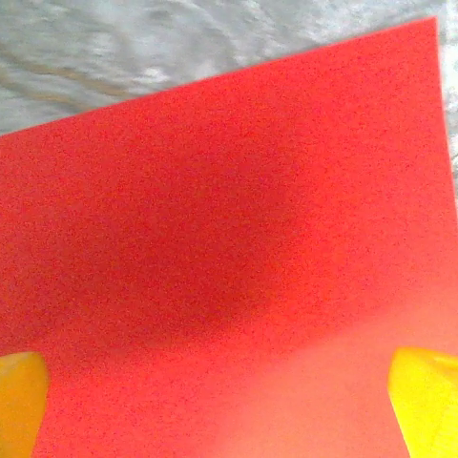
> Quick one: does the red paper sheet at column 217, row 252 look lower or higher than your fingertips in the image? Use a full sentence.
The red paper sheet at column 217, row 252 is higher in the image.
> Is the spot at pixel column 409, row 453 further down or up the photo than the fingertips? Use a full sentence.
In the photo, the spot at pixel column 409, row 453 appears further down.
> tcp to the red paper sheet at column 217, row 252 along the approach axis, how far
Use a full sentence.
The forward offset of the red paper sheet from the gripper's fingertips along the gripper's pointing direction is 2.8 cm.
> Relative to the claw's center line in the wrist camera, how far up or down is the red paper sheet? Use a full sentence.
In the tool frame, the up-or-down offset from the tool line to the red paper sheet is 1.8 cm up.
